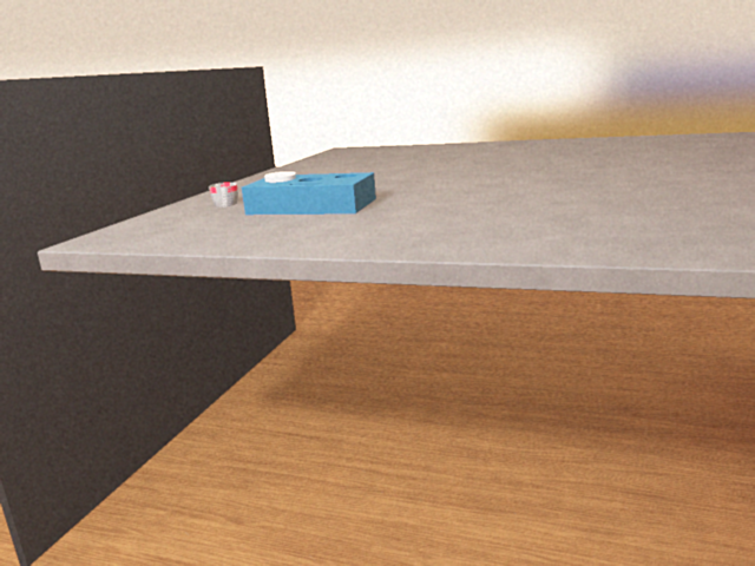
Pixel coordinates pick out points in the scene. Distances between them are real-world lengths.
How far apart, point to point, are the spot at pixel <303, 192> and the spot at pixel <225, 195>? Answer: 7.5 inches
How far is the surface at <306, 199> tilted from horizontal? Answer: 90°
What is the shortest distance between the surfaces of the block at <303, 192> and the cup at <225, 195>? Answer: 2.3 inches
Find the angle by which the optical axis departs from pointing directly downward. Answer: 71°
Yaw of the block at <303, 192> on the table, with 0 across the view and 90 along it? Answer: 17°
